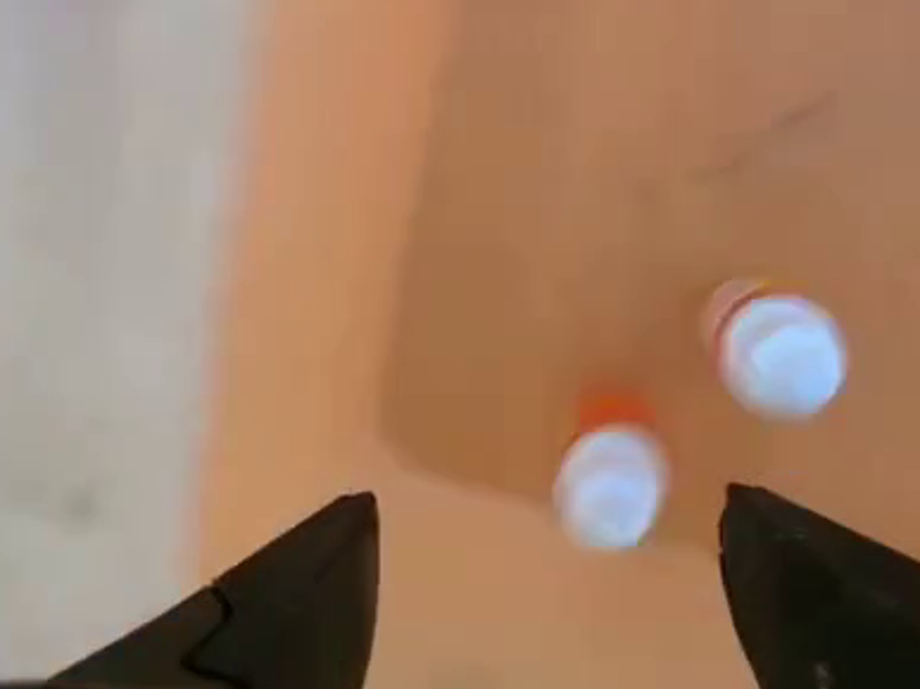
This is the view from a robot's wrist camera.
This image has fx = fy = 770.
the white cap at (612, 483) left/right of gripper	right
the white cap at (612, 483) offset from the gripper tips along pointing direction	1.7 centimeters
